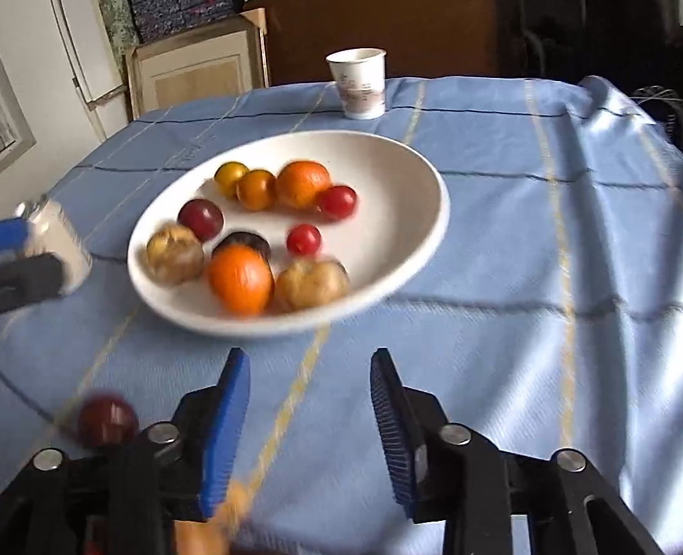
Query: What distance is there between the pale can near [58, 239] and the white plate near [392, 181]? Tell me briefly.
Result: Straight line: 0.311 meters.
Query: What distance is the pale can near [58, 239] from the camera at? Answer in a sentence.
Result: The camera is 0.295 meters from the pale can near [58, 239].
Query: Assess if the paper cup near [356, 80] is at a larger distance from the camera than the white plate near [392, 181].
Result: yep
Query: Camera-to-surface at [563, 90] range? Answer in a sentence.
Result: The surface at [563, 90] sits about 0.475 meters away.
